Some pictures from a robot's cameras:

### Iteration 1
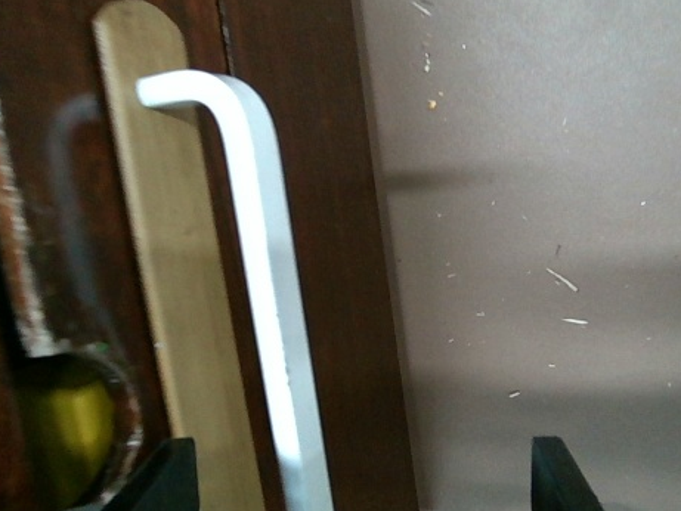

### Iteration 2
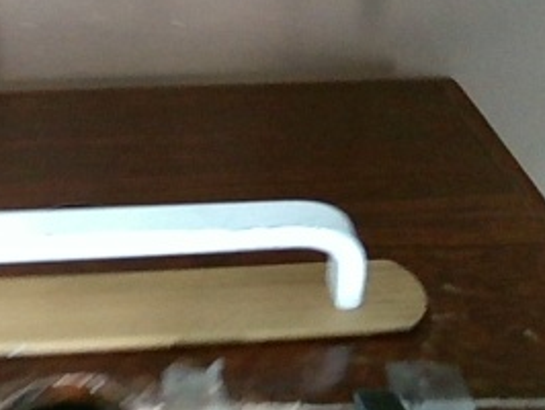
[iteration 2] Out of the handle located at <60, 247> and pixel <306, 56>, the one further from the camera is pixel <306, 56>.
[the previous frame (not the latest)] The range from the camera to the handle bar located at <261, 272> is 0.145 m.
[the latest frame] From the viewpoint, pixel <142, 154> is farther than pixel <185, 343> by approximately 0.083 m.
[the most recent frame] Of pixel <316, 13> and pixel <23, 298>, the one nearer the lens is pixel <23, 298>.
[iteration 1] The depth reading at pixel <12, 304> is 0.129 m.
